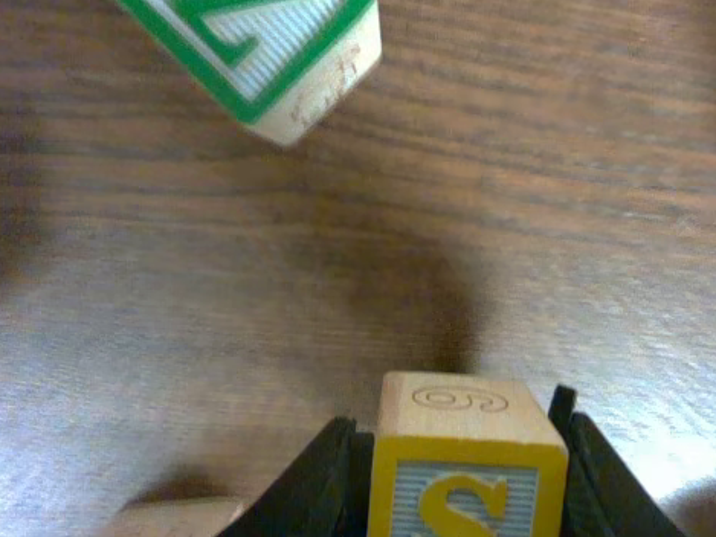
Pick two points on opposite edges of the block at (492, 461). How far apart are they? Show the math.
Real size ≈ 2.8 cm
Opposite edges: (375, 455), (567, 465)
Size in pixels = √((567 − 375)² + (465 − 455)²) = 192 px
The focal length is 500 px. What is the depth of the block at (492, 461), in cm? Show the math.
Distance = focal length × real size ÷ size in pixels = 500 × 2.8 ÷ 192 = 7.3 cm
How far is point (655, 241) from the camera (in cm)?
11.9
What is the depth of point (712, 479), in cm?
12.7
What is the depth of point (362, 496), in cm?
8.3
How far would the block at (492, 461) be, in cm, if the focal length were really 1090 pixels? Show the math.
Distance = focal length × real size ÷ size in pixels = 1090 × 2.8 ÷ 192 = 15.9 cm
